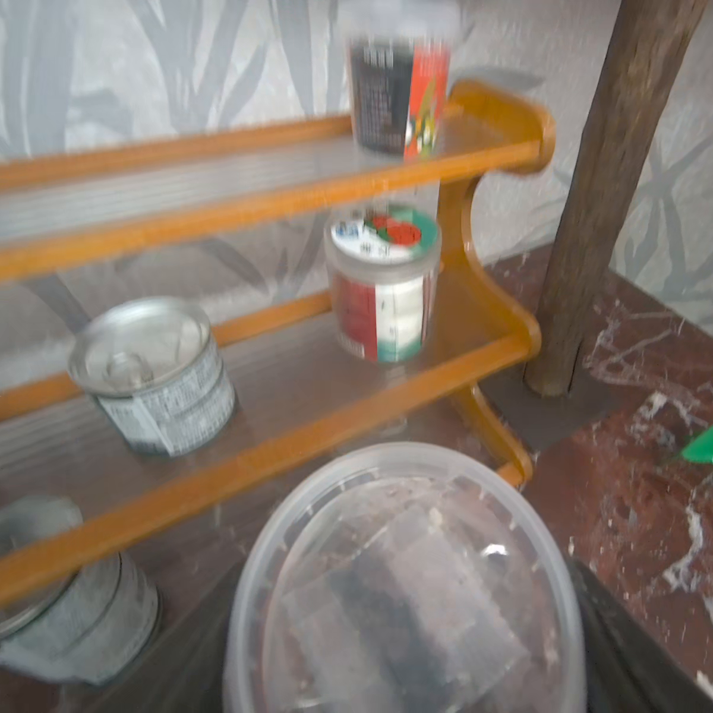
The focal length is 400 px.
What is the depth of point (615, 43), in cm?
29.0
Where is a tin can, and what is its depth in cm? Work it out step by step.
Position in the image: (382, 241)
Opposite edges: (330, 282), (435, 282)
Apparent size = 435 − 330 = 105 px
Actual size ≈ 7.4 cm
Depth = focal length × actual size ÷ apparent size = 400 × 7.4 ÷ 105 = 28.2 cm
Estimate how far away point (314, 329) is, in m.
0.340
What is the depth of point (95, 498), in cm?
24.1
